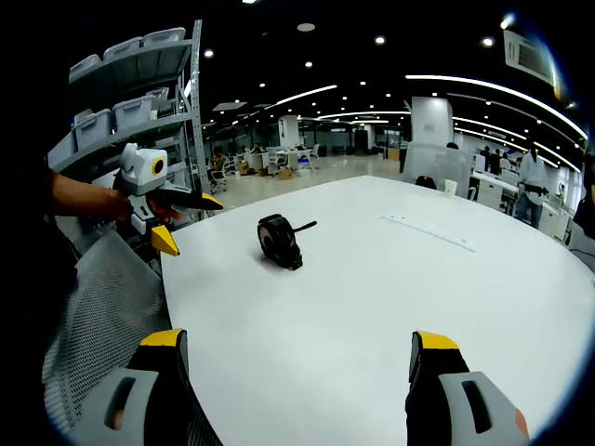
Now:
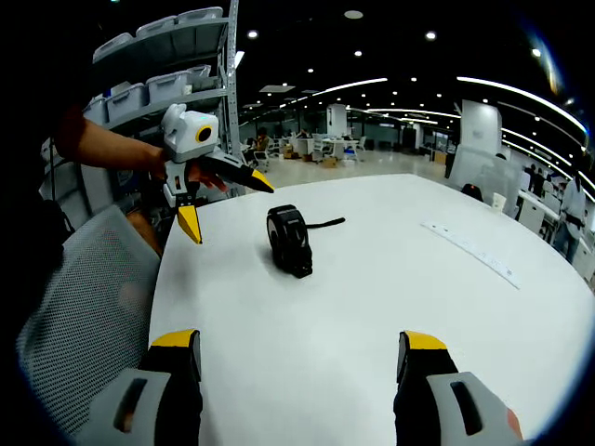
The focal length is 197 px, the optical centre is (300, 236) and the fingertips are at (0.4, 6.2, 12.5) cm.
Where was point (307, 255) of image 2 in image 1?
[296, 251]
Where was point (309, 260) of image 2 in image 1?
[299, 255]
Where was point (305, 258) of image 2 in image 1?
[295, 254]
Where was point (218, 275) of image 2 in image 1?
[222, 279]
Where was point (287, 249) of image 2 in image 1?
[280, 250]
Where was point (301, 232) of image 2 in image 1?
[291, 234]
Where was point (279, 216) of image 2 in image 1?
[271, 224]
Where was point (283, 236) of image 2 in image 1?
[276, 239]
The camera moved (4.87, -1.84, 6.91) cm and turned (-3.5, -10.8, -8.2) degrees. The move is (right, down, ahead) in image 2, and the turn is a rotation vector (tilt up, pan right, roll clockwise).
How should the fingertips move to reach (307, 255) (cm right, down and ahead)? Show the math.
Same point in image 1: (296, 251)
Lens distortion: small
With the camera's turn undone = (296, 251) rotated by (3.5, 10.8, 8.2) degrees = (332, 241)
Shift in x = 332 - 307 = 25 px
Pixels from centre = 332 - 300 = 32 px
Depth = (focal length * move right - pixels from centre * move ahead) / shift = (197 * 4.87 - 32 * 6.91) / 25 = (959.39 - 221.12) / 25 = 738.27 / 25 = 29.5 cm
Right of the camera ≈ 1.0 cm
Down from the camera ≈ 2.7 cm
From the fingertips = (right, down, depth) - fingertips = (1.0, 2.7, 29.5) - (0.4, 6.2, 12.5) = (0.6, -3.5, 17.0) cm
Would the fingertips close on that exact spot? no
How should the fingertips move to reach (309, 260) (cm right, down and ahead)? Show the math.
Same point in image 1: (299, 255)
Lens distortion: small
With the camera's turn undone = (299, 255) rotated by (3.5, 10.8, 8.2) degrees = (334, 245)
Shift in x = 334 - 309 = 25 px
Pixels from centre = 334 - 300 = 34 px
Depth = (focal length * move right - pixels from centre * move ahead) / shift = (197 * 4.87 - 34 * 6.91) / 25 = (959.39 - 234.94) / 25 = 724.45 / 25 = 29.0 cm
Right of the camera = (x - centre x) * depth / focal length = (309 - 300) * 29.0 / 197 = 1.3 cm
Down from the camera = (y - centre y) * depth / focal length = (260 - 236) * 29.0 / 197 = 3.5 cm
From the fingertips = (right, down, depth) - fingertips = (1.3, 3.5, 29.0) - (0.4, 6.2, 12.5) = (0.9, -2.7, 16.5) cm
Would the fingertips close on that exact spot? no
